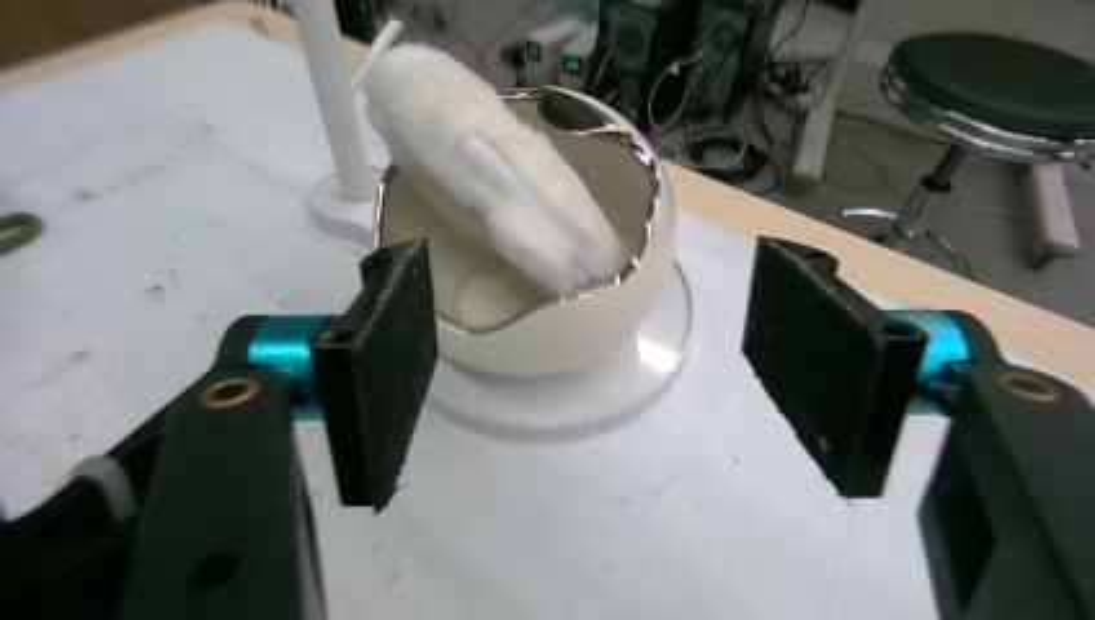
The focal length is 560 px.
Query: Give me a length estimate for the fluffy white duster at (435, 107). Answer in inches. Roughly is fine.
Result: 4 in
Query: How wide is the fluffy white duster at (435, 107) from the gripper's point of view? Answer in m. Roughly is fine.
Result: 0.04 m
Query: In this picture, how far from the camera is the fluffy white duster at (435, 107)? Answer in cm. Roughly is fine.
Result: 18 cm
